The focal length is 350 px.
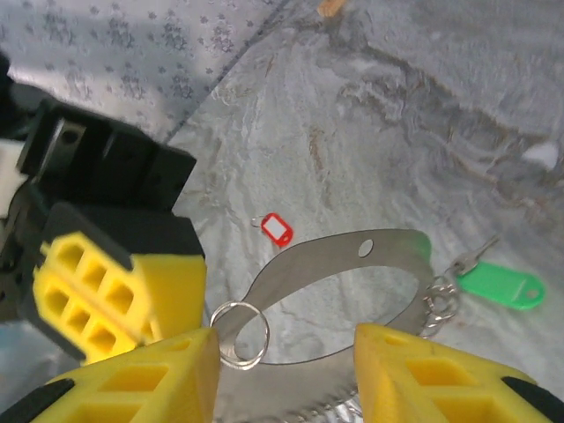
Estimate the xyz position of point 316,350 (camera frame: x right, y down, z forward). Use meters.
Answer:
(0.026, 0.107, 0.266)

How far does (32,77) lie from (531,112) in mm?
669

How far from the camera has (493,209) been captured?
232 mm

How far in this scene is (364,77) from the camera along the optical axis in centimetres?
38.1

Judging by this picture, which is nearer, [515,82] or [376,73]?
[515,82]

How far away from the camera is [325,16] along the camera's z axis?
49.9 centimetres

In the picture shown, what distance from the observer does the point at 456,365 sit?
69mm

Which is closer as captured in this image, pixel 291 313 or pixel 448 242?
pixel 448 242

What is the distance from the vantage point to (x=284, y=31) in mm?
564

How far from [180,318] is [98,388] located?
0.061 meters

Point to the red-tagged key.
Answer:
(275, 227)

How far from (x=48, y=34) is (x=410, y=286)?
62.6 cm

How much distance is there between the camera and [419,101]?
31.7 cm

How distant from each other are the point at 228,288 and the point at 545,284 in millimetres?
267

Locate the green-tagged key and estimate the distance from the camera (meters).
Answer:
(502,285), 0.200 meters

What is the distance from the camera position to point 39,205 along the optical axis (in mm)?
125

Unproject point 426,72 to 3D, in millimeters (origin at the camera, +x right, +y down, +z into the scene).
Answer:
(137, -134, 328)

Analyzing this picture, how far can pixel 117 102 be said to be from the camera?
0.618 meters

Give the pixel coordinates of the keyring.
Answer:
(352, 254)
